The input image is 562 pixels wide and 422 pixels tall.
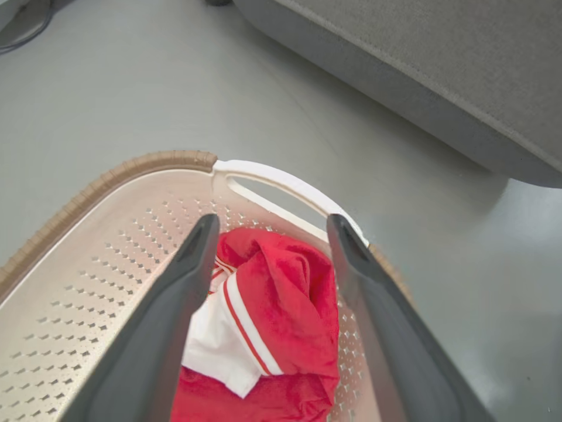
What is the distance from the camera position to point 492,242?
1.196 ft

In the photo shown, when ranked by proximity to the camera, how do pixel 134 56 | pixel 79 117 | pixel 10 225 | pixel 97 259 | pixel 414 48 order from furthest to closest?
pixel 134 56 → pixel 79 117 → pixel 10 225 → pixel 414 48 → pixel 97 259

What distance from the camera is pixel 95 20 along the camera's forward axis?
42.9 centimetres

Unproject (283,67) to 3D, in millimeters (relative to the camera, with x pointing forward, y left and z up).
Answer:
(435, -3, 223)

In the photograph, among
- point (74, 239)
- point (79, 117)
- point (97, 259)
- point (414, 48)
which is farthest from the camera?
point (79, 117)

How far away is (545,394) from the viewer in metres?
0.30

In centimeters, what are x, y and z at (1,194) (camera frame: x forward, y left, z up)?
(31.7, 32.2, 1.8)

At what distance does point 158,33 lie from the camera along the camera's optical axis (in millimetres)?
434

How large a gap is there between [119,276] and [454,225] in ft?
1.27

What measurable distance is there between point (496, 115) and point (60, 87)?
52.8 cm

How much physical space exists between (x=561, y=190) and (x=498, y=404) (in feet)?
1.04

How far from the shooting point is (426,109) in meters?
0.32

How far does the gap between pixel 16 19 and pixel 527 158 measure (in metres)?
0.71

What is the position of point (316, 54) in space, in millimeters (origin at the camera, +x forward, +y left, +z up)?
(351, -44, 196)

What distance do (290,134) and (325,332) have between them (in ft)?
0.91

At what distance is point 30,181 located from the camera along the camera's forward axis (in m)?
0.33

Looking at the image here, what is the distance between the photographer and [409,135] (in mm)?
411

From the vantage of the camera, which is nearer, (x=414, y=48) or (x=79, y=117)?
(x=414, y=48)

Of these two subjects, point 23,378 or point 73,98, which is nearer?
point 23,378

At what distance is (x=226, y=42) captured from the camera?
1.453 feet

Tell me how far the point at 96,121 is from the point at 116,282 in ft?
0.77

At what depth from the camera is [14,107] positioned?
0.36 metres

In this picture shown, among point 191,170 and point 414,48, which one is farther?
point 414,48
